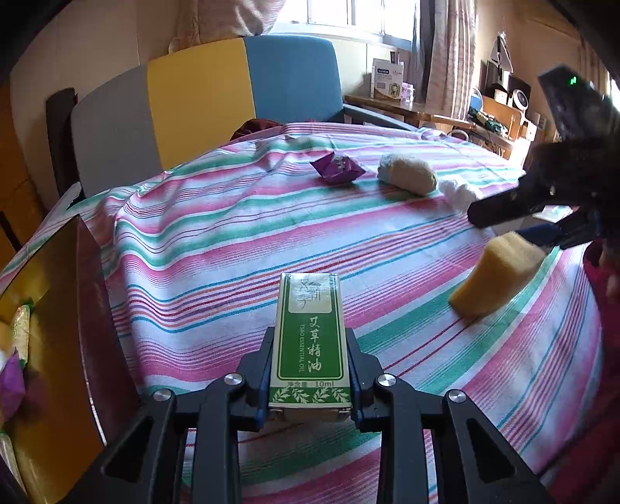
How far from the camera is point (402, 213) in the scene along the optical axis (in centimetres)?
24.0

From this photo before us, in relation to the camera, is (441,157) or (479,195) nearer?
(479,195)

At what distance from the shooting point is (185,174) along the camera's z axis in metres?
0.300

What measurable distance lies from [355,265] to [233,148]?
31.0 cm

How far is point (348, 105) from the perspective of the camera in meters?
0.857

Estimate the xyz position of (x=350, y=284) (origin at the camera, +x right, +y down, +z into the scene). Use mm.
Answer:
(31, 10, 171)

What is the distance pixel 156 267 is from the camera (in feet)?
0.608

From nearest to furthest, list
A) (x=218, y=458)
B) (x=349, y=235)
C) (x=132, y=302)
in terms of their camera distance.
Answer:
(x=218, y=458) → (x=132, y=302) → (x=349, y=235)

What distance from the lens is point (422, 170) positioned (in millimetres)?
249

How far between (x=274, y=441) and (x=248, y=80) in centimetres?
97.2

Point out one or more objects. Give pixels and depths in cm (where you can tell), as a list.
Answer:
- small green box (310, 341): 9.6 cm
- chair (217, 97): 63.8 cm
- dark red box (97, 330)

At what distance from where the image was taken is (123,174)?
64.0 centimetres

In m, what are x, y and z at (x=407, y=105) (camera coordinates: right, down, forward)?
(0.486, -0.814, 0.888)

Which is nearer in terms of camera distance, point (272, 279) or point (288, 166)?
point (272, 279)

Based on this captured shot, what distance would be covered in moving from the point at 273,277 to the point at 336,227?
82 millimetres

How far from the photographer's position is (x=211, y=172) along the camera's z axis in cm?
30.9

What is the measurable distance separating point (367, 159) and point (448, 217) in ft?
0.565

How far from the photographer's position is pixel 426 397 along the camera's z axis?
0.227 feet
